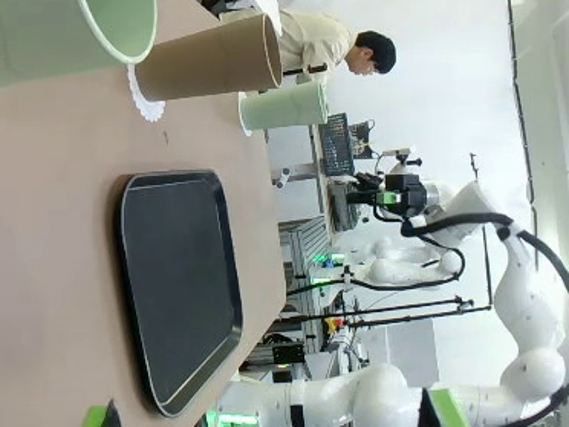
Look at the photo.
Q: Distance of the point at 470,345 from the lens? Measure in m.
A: 3.42 m.
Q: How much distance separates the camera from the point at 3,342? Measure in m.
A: 0.34 m.
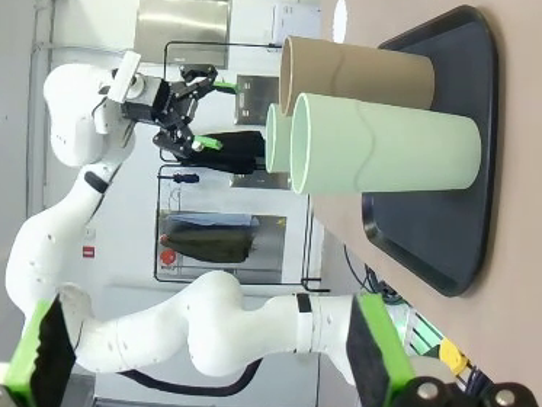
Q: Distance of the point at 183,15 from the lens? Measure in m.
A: 4.26 m.
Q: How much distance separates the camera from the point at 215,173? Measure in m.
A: 4.24 m.
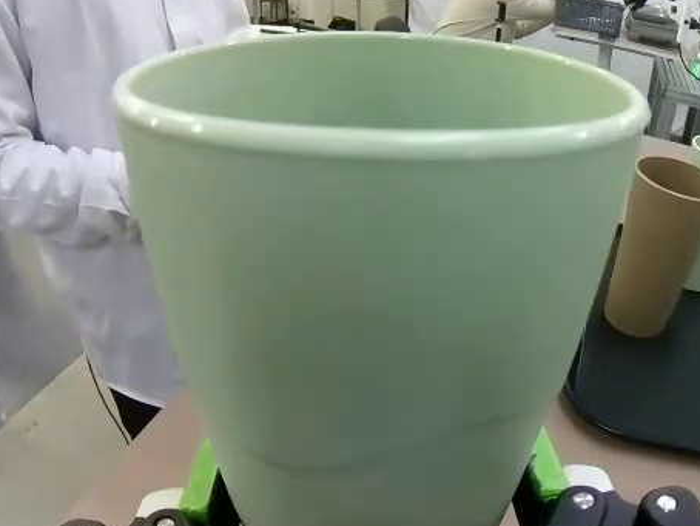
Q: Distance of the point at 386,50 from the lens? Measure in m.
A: 0.11 m.
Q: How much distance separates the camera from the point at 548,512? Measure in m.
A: 0.09 m.
